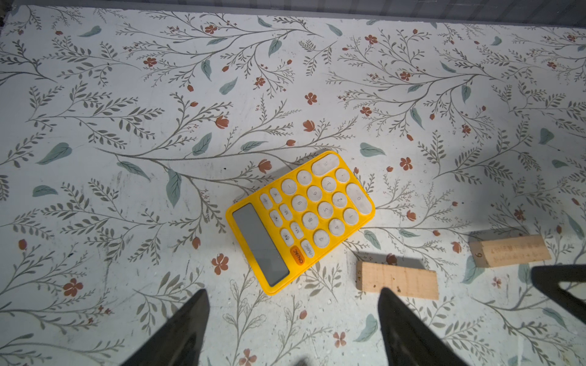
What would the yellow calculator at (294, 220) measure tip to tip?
~139 mm.
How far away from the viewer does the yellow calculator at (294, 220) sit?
~205 mm.
